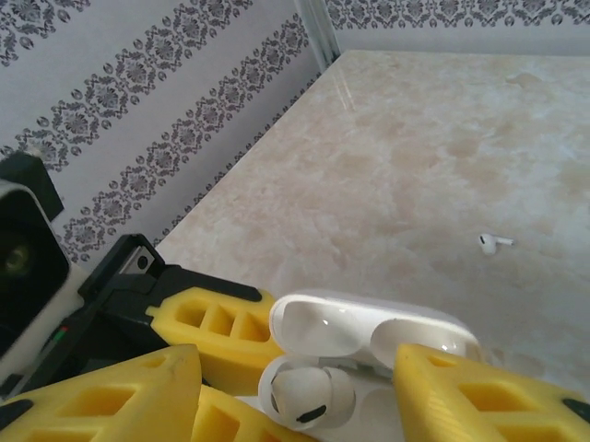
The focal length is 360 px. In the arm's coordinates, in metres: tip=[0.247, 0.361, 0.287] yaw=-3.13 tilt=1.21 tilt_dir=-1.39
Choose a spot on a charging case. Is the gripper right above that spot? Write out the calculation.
Charging case: pixel (351, 333)
Spot straight below the gripper: (314, 376)
Gap right in the picture ≈ 0.012 m
Gap up in the picture ≈ 0.010 m
Picture right, in the arm's axes = (cos(yaw), sin(yaw)) = (cos(-3.13), sin(-3.13)) = (-1.000, -0.012)
Picture up, in the arm's axes = (-sin(yaw), cos(yaw)) = (0.012, -1.000)
Move = gap right · picture right + gap up · picture up = 0.012 · (-1.000, -0.012) + 0.010 · (0.012, -1.000) = (-0.012, -0.010) m
Goal = tip + move = (0.247, 0.361) + (-0.012, -0.010) = (0.235, 0.351) m
Length of the move = √((-0.012)² + (-0.010)²) = 0.016 m
Lined up (within 0.02 m)? 0.016 < 0.02, so yes
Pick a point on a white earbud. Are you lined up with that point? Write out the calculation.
White earbud: pixel (489, 241)
Spot straight below the gripper: (314, 376)
Gap right in the picture ≈ 0.102 m
Gap up in the picture ≈ 0.196 m
Picture right, in the arm's axes = (cos(yaw), sin(yaw)) = (cos(-3.13), sin(-3.13)) = (-1.000, -0.012)
Picture up, in the arm's axes = (-sin(yaw), cos(yaw)) = (0.012, -1.000)
Move = gap right · picture right + gap up · picture up = 0.102 · (-1.000, -0.012) + 0.196 · (0.012, -1.000) = (-0.100, -0.197) m
Goal = tip + move = (0.247, 0.361) + (-0.100, -0.197) = (0.147, 0.164) m
Length of the move = √((-0.100)² + (-0.197)²) = 0.221 m
Lined up (within 0.02 m)? 0.221 ≥ 0.02, so no
